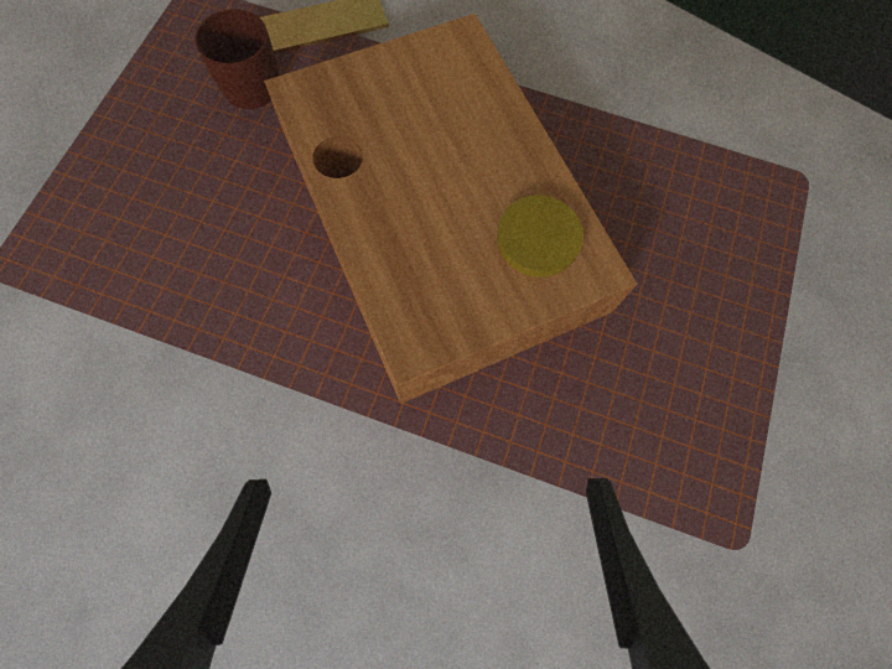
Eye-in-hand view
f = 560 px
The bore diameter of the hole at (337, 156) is 27 mm.
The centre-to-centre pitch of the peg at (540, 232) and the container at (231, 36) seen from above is 217 mm.
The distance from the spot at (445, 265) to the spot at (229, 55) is 214 mm.
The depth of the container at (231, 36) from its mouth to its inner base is 33 mm.
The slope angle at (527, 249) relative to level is 0 deg.
